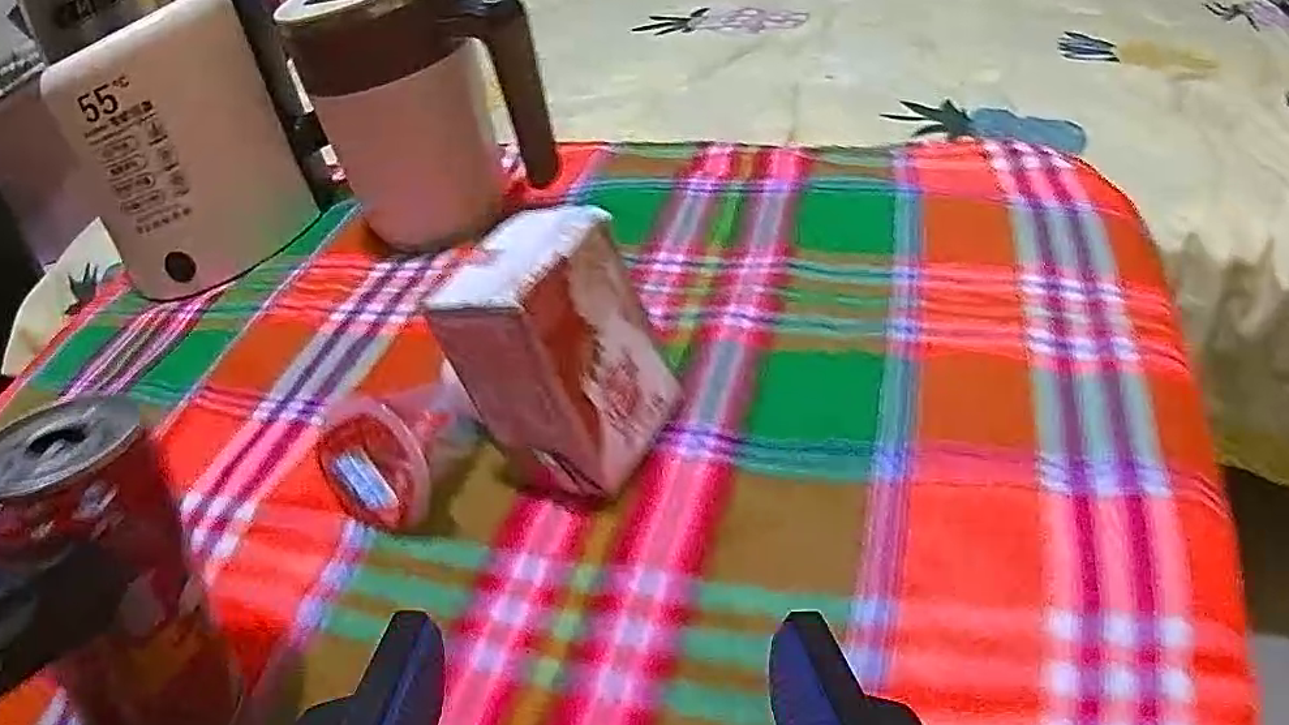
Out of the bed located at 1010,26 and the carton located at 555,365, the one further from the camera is the bed.
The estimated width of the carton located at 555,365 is 2.4 in.
